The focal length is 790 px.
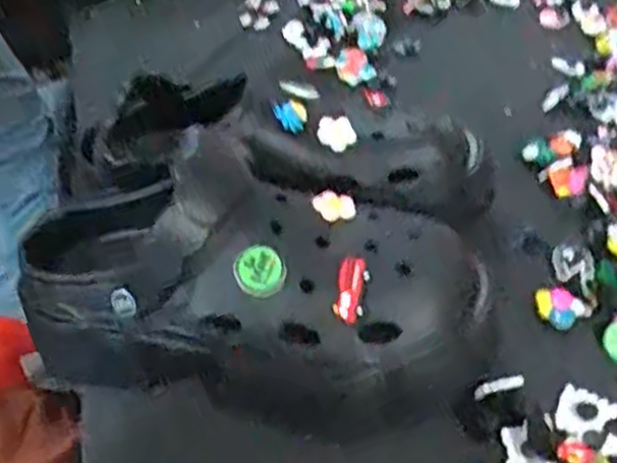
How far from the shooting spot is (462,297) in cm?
42.0

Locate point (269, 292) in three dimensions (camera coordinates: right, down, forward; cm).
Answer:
(-2.0, 3.2, 41.2)

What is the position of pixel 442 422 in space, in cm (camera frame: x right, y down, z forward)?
(7.1, 10.1, 41.5)

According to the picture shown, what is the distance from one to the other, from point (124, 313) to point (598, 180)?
0.328 m

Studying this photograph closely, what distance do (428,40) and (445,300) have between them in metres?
0.398

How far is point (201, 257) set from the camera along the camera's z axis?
0.407 metres

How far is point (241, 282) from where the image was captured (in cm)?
41.2

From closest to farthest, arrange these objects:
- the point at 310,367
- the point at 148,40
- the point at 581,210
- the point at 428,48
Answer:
the point at 310,367 < the point at 581,210 < the point at 428,48 < the point at 148,40

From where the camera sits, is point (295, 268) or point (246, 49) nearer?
point (295, 268)

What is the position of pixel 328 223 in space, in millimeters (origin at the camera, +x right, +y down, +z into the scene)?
(11, -4, 432)

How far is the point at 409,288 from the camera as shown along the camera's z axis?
41.3 centimetres

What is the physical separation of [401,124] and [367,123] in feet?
0.076

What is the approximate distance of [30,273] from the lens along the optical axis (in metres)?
0.459

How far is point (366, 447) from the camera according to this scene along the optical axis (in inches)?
16.31

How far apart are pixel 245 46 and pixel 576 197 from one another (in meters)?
0.388

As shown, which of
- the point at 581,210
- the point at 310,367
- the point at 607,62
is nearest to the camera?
the point at 310,367

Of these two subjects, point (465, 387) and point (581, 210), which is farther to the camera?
point (581, 210)

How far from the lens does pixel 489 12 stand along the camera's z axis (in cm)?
77.0

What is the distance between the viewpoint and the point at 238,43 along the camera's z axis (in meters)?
0.782

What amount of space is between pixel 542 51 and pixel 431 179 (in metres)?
0.277

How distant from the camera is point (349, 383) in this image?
407 mm

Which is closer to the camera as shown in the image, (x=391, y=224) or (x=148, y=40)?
(x=391, y=224)

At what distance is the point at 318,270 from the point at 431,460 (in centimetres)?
11.5
